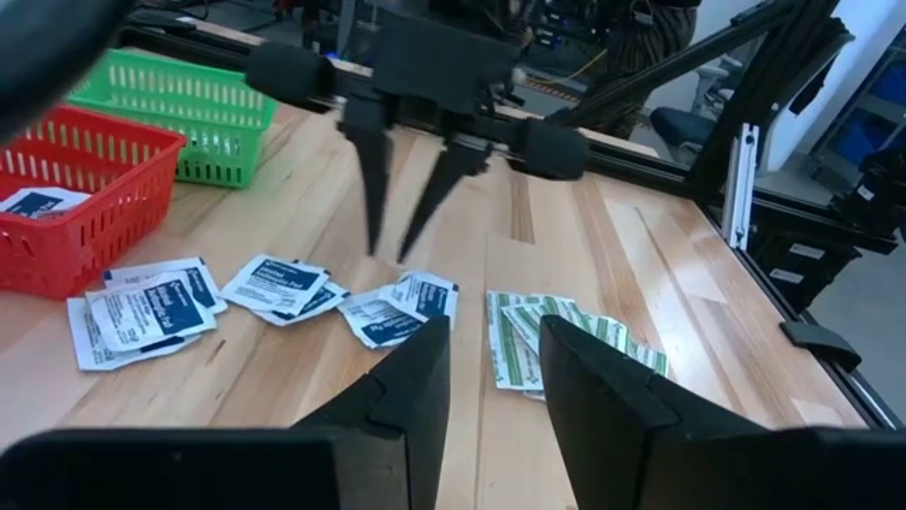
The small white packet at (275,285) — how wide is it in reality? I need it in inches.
1.9 inches

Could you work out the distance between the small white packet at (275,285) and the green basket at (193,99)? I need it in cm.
22.1 centimeters

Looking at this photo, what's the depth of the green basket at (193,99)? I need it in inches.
15.2 inches

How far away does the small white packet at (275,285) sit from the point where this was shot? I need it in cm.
27.4 centimeters

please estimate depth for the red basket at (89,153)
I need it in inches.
11.3 inches

